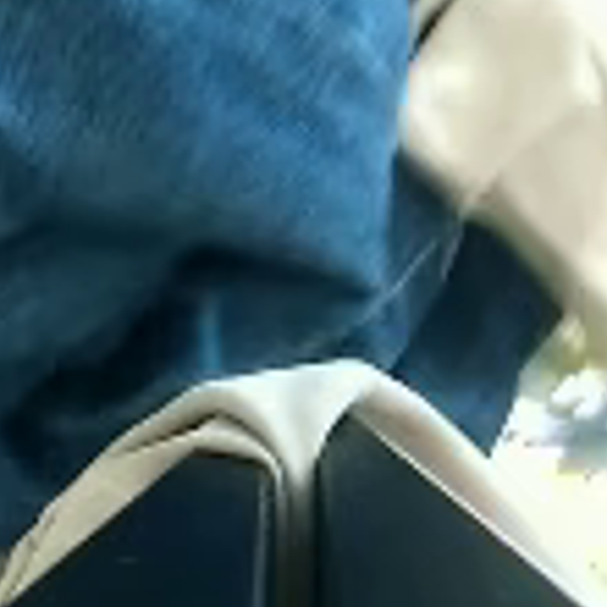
<question>How far off is point (113, 190) from whoever took this picture (millimetres)?</question>
<answer>219 mm</answer>
<question>How far off is point (366, 245) from whoever took this picture (millimetres)?</question>
<answer>245 mm</answer>
<question>How far off is point (91, 19) from whoever took this picture (millimetres)?</question>
<answer>217 mm</answer>
<question>How far off is point (96, 41) from whoever took this picture (millimetres)?</question>
<answer>217 mm</answer>
<question>How far off is point (504, 267) from whoever took this picture (millimetres)?</question>
<answer>380 mm</answer>
<question>How far off is point (278, 118) from whoever took this picture (millimetres)?</question>
<answer>233 mm</answer>
